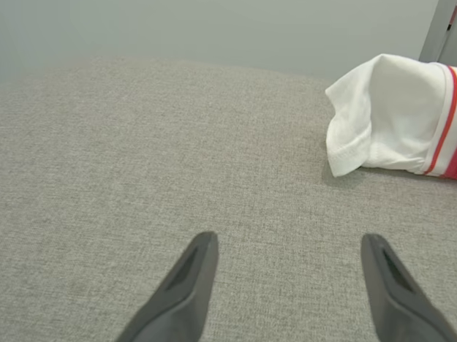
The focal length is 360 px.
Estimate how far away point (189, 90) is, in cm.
33.1
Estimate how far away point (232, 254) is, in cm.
19.1
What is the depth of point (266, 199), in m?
0.223
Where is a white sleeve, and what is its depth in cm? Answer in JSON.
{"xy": [400, 99], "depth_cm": 22.5}
